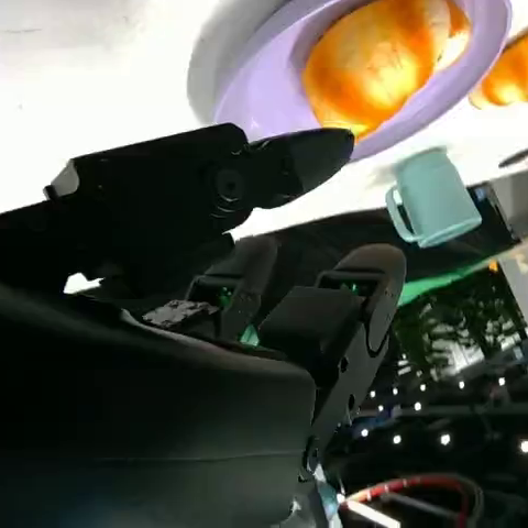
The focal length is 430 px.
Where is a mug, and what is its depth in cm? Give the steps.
Position in the image: (441, 211)
Edge pixels: (391, 218), (462, 182)
Span in the image = √((462 - 391)² + (218 - 182)²) = 80 px
Real span ≈ 9.0 cm
Depth = focal length × real span / span in the image = 430 × 9.0 / 80 = 48.4 cm
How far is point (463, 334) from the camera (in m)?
4.211
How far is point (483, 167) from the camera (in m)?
0.655
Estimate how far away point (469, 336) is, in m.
4.213
